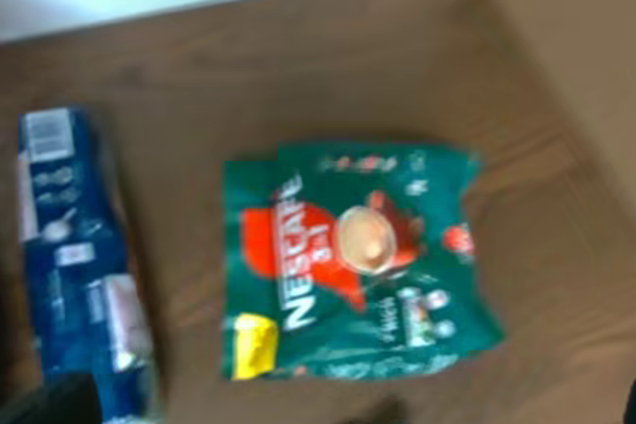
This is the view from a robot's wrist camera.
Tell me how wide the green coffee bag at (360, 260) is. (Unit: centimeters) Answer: roughly 21.7 cm
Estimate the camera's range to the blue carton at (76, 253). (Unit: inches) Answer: The blue carton at (76, 253) sits about 14.3 in away.
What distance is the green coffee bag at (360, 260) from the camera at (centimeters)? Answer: 38.8 cm from the camera.
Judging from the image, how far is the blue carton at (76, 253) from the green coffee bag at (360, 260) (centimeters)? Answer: approx 21.7 cm
